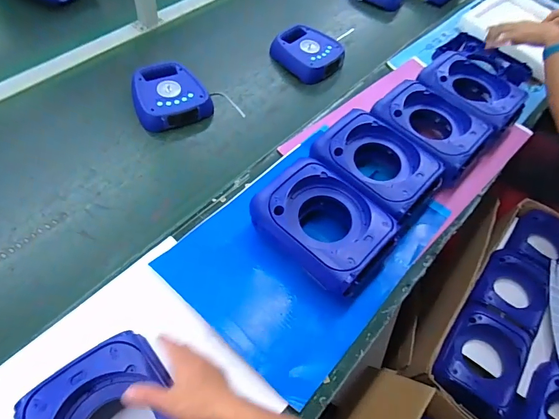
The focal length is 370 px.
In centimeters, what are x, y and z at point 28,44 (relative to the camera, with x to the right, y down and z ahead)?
(-77.5, -50.9, 116.3)

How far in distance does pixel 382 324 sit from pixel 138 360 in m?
0.39

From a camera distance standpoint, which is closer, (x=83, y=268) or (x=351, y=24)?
(x=83, y=268)

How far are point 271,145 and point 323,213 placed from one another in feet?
0.72

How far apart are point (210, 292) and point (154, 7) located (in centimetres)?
71.8

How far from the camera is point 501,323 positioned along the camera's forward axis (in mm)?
892

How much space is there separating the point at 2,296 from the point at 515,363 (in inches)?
40.95

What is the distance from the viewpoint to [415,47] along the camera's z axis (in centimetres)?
103.3

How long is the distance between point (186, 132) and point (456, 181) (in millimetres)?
576

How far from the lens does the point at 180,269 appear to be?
0.64 meters

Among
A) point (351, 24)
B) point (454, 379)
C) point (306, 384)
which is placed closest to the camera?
point (306, 384)

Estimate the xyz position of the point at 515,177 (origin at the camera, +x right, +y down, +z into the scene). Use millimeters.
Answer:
(731, -97, 1173)

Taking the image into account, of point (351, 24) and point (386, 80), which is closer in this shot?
point (386, 80)

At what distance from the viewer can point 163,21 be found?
3.259ft

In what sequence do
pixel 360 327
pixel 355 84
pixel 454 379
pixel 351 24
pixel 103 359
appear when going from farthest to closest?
pixel 351 24 > pixel 355 84 > pixel 454 379 > pixel 360 327 > pixel 103 359

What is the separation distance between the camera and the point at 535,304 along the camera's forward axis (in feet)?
3.10

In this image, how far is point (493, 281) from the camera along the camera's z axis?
0.99 meters

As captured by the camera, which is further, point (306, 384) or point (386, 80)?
point (386, 80)

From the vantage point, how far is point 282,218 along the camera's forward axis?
0.64 metres

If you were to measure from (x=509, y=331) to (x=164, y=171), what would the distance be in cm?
87.1

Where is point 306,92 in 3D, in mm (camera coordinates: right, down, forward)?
(67, -290, 941)

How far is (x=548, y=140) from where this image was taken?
1.09 metres

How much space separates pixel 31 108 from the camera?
82.4 centimetres
